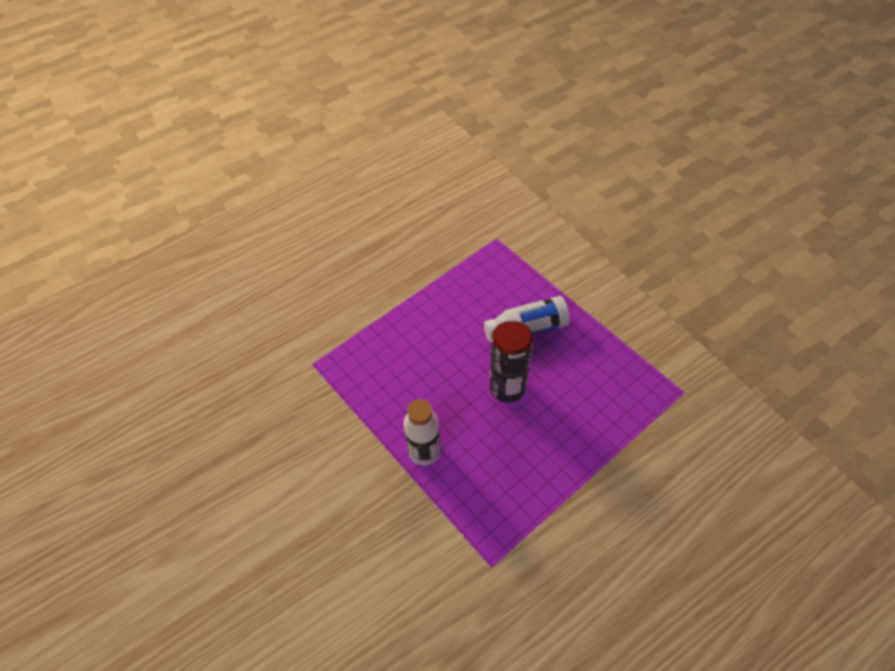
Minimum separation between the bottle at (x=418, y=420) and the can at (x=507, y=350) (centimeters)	10.3 cm
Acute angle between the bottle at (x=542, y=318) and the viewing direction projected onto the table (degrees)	75 degrees
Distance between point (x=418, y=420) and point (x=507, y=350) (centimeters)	14.3 cm
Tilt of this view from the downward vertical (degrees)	34 degrees
